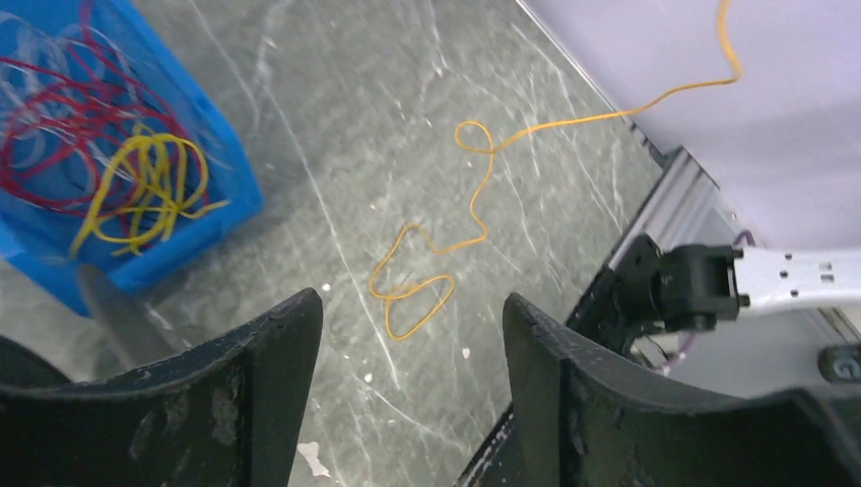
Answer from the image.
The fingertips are 285 millimetres off the table.
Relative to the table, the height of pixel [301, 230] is 0 millimetres.
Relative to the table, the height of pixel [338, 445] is 0 millimetres.
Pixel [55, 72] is 23 millimetres above the table.
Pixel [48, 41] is 36 millimetres above the table.
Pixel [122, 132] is 25 millimetres above the table.
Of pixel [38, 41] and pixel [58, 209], pixel [58, 209] is lower.
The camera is 425 millimetres above the table.
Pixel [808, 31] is 204 millimetres above the table.
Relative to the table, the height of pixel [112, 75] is 30 millimetres.
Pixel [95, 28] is 47 millimetres above the table.
